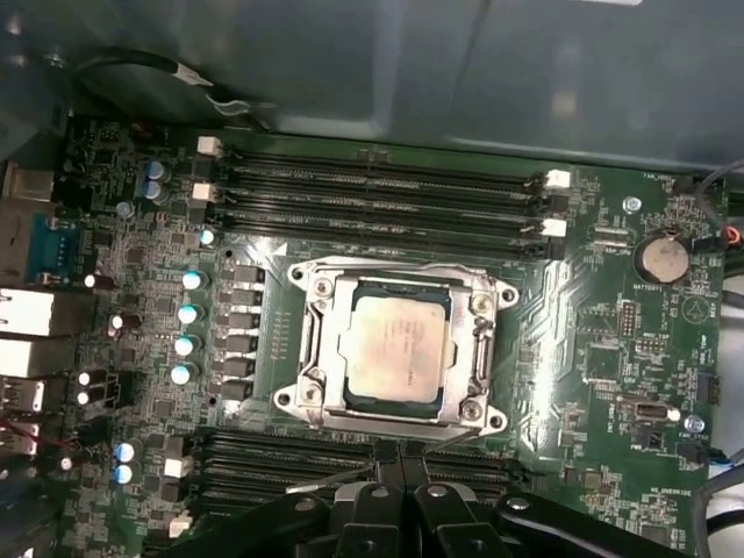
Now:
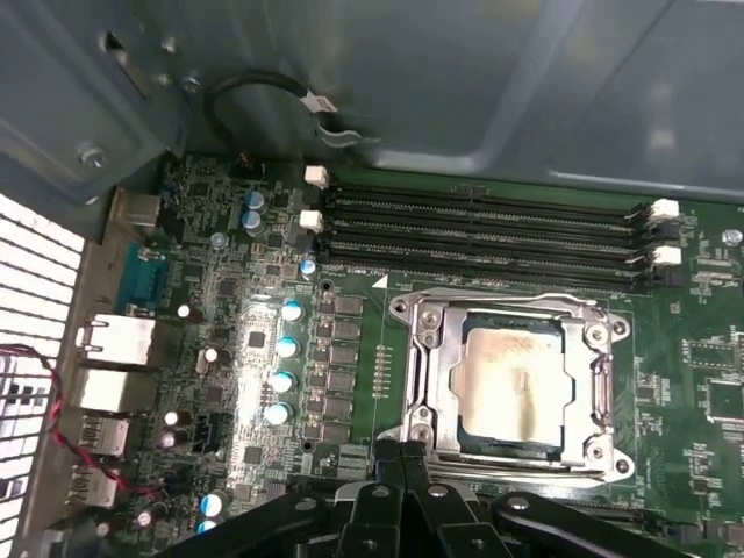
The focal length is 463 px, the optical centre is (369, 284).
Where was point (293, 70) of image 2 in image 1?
[155, 48]
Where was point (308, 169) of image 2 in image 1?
[200, 140]
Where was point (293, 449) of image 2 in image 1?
[200, 403]
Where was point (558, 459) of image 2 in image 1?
[435, 417]
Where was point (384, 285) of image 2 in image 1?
[283, 252]
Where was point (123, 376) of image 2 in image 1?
[29, 346]
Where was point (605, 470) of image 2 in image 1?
[478, 425]
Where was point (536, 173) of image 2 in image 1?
[437, 139]
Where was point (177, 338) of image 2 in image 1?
[91, 304]
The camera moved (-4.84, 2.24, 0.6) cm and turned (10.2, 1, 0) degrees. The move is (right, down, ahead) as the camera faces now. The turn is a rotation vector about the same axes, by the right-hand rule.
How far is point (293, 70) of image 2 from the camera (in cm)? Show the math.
Same point in image 1: (155, 48)
Lens distortion: small
Without the rotation = (155, 48) rotated by (-10.2, -1, 0) degrees = (160, 143)
Shift in x = 160 − 293 = -133 px
Pixels from centre = 160 − 369 = -209 px
Depth = (focal length × move right − pixels from centre × move ahead) ÷ shift = (463 × (-4.84) − (-209) × 0.6) ÷ (-133) = (-2240.92 − (-125.4)) ÷ (-133) = -2115.52 ÷ (-133) = 15.9 cm
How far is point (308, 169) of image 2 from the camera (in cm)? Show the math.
Same point in image 1: (200, 140)
Lens distortion: small
Without the rotation = (200, 140) rotated by (-10.2, -1, 0) degrees = (197, 226)
Shift in x = 197 − 308 = -111 px
Pixels from centre = 197 − 369 = -172 px
Depth = (focal length × move right − pixels from centre × move ahead) ÷ shift = (463 × (-4.84) − (-172) × 0.6) ÷ (-111) = (-2240.92 − (-103.2)) ÷ (-111) = -2137.72 ÷ (-111) = 19.3 cm
